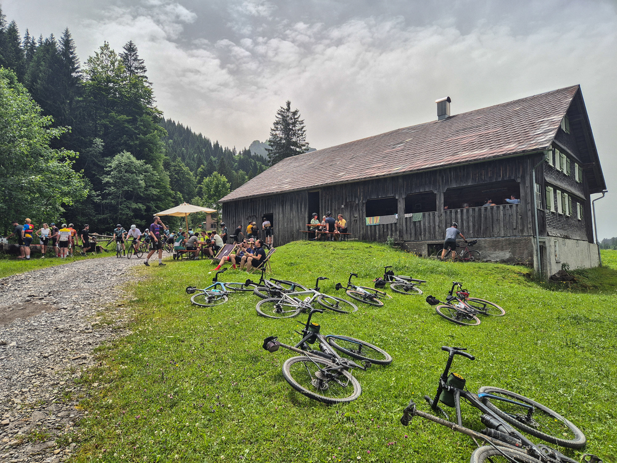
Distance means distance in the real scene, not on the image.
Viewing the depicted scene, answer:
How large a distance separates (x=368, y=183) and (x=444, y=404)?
15.8 meters

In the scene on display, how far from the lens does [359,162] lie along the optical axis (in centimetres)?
2109

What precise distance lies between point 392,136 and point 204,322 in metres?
20.3

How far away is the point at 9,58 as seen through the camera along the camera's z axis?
1458 inches

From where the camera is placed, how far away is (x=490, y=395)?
11.9 feet

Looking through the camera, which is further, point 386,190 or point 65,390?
point 386,190

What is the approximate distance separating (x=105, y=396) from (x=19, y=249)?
16470 mm

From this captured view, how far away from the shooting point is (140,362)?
4805 mm

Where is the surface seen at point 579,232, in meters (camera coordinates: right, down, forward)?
(16.61, 0.06, 18.91)

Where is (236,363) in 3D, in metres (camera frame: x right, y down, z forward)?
(-1.11, 2.03, 4.75)

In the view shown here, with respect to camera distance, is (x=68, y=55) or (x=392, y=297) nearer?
(x=392, y=297)

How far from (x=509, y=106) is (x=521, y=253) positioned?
10.2 metres

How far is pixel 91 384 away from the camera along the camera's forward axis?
423 centimetres

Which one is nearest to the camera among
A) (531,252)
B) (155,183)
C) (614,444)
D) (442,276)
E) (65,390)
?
(614,444)

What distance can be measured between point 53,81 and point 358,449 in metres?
55.2

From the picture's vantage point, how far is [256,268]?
11.1m

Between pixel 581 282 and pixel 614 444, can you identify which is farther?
pixel 581 282

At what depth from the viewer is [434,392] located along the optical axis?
4023 mm

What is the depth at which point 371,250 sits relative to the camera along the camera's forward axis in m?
15.3

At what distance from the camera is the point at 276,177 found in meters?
26.0

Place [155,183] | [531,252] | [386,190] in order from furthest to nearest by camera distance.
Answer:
[155,183] → [386,190] → [531,252]

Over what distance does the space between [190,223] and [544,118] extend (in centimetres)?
6419

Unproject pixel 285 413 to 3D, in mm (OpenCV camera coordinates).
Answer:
(-272, 2147, 3627)
